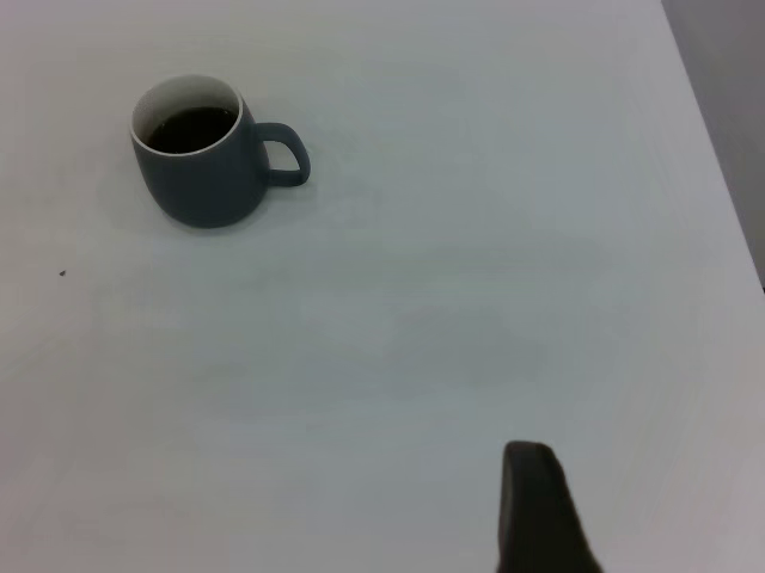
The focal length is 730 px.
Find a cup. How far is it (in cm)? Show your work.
Location: (204, 167)
Edges: (173, 78), (252, 211)
Size in pixels = √((252 - 173)² + (211 - 78)²) = 155 px
Physical size ≈ 11.6 cm
Depth = focal length × physical size / size in pixels = 730 × 11.6 / 155 = 54.6 cm
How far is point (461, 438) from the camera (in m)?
0.494
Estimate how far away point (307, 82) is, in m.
0.663
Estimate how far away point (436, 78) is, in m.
0.665
